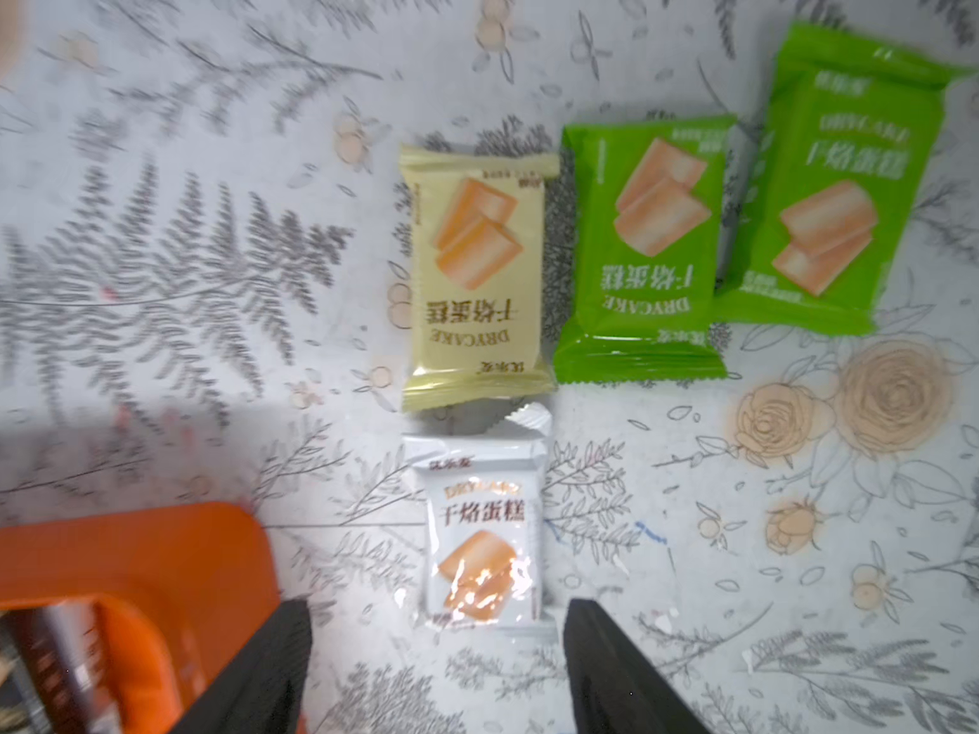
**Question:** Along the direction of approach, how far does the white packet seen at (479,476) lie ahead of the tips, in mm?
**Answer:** Around 59 millimetres forward.

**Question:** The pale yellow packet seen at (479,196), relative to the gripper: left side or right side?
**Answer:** Right for the pale yellow packet seen at (479,196).

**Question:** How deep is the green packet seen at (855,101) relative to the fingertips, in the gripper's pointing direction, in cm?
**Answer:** I'd say 9.0 centimetres.

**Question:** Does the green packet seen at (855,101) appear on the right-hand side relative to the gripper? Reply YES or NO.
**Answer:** YES

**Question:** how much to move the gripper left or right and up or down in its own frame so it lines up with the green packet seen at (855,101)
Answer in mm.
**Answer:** It's 126 millimetres right and 101 millimetres up.

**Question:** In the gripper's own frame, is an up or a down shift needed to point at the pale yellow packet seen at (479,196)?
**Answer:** Move the gripper up.

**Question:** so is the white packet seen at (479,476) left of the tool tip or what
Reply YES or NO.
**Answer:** NO

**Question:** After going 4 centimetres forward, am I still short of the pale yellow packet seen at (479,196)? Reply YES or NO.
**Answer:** YES

